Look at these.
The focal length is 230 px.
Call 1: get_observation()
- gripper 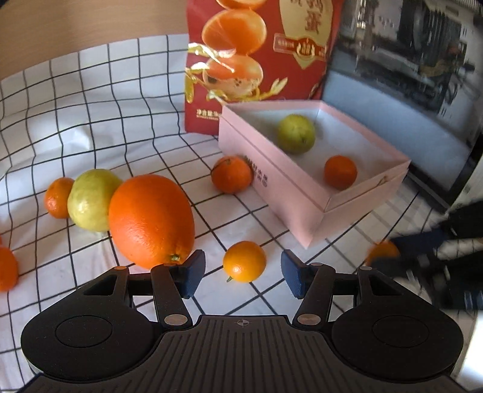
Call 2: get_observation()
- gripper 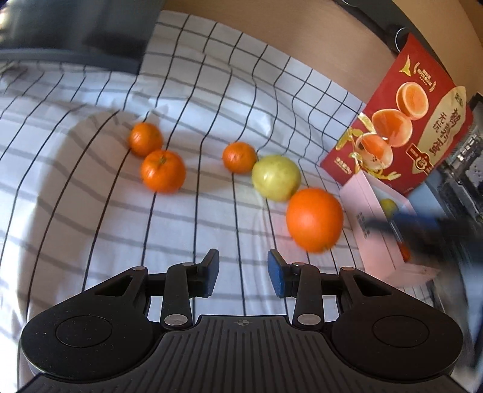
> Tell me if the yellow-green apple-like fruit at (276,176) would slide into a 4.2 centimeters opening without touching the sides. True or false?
false
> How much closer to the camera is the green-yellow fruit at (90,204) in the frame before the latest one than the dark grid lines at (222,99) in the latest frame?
16.1 centimeters
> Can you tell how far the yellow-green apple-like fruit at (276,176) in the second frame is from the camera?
26.4 centimeters
